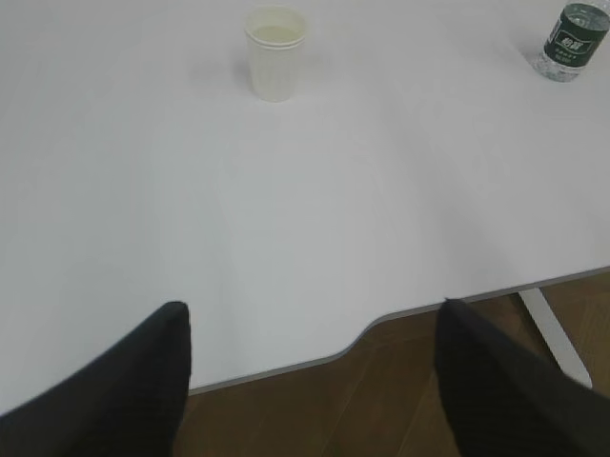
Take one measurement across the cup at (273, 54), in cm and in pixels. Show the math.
Real size ≈ 5.9 cm
Endpoints: (248, 54), (299, 54)
Size in pixels = 299 - 248 = 51 px
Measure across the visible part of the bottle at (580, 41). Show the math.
Real size ≈ 6.0 cm
Endpoints: (555, 23), (595, 51)
Size in pixels = √((595 - 555)² + (51 - 23)²) = 49 px
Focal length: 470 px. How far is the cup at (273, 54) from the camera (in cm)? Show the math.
Distance = focal length · real size / size in pixels = 470 · 5.9 / 51 = 54.4 cm
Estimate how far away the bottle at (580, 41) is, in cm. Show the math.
Distance = focal length · real size / size in pixels = 470 · 6.0 / 49 = 57.6 cm
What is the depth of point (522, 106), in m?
0.59
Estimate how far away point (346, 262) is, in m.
0.44
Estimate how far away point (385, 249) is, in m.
0.45
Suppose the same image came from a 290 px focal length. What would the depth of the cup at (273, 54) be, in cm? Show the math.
Distance = focal length · real size / size in pixels = 290 · 5.9 / 51 = 33.5 cm
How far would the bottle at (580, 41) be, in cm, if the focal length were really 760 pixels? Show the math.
Distance = focal length · real size / size in pixels = 760 · 6.0 / 49 = 93.1 cm
